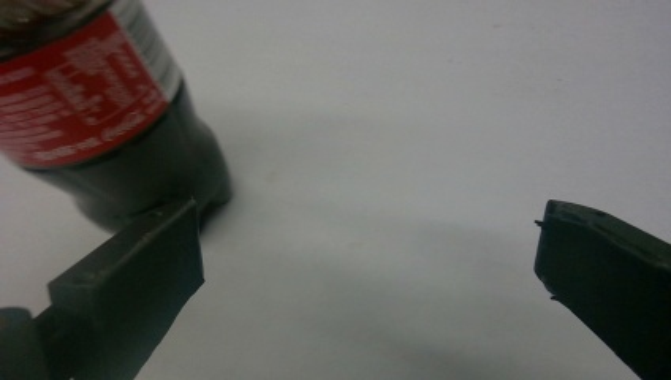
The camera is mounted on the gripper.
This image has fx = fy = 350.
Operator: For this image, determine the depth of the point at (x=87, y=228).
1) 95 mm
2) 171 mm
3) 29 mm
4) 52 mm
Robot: 2
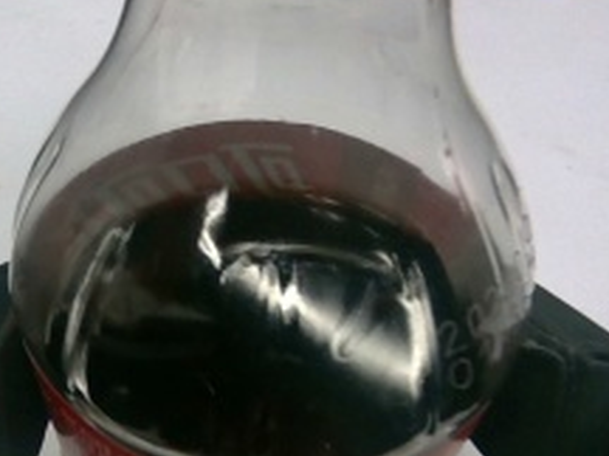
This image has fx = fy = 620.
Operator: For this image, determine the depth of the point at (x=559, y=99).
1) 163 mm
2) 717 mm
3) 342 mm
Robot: 3
